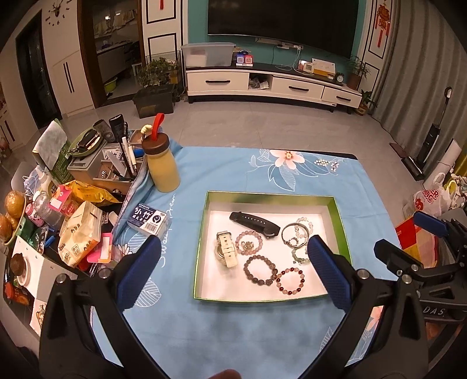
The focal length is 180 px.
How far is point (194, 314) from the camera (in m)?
0.258
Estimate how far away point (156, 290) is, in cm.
27.9
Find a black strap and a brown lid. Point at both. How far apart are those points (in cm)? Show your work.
Black strap: pixel (254, 223), depth ~ 35.9 cm
Brown lid: pixel (156, 144), depth ~ 33.9 cm
Difference in the image plane ~ 25.9 cm
Depth difference = 35.9 - 33.9 = 2.0 cm
Straight-line distance = sqrt(difference in the image plane**2 + depth difference**2) = sqrt(25.9**2 + 2.0**2) = 26.0 cm
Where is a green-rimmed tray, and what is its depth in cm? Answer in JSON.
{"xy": [271, 196], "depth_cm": 35.4}
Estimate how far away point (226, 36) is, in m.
1.398
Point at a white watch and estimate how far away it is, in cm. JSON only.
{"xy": [226, 252], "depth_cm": 28.6}
